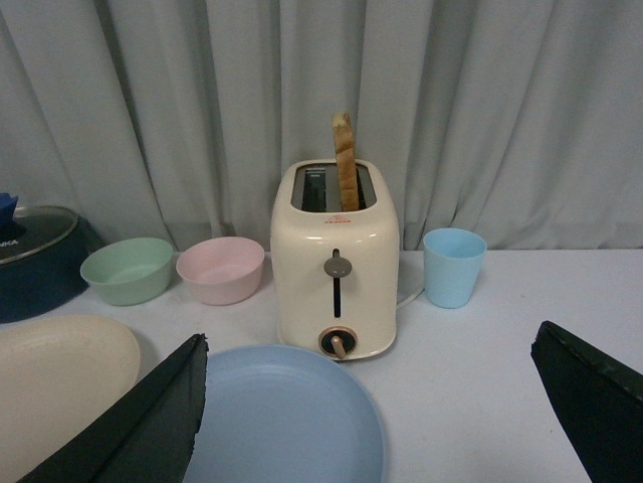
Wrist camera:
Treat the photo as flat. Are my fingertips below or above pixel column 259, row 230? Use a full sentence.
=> In the photo, the fingertips are below pixel column 259, row 230.
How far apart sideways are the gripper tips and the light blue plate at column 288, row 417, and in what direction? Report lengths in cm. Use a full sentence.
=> For the fingers to line up with the light blue plate, the hand should shift 4.0 centimeters to the left.
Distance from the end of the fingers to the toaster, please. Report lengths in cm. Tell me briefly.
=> Distance from the fingertips to the toaster: 25.8 centimeters.
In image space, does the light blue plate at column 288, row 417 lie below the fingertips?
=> Yes.
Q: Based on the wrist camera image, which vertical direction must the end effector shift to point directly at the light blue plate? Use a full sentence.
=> For the jaws to point directly at the light blue plate, the camera frame direction is down.
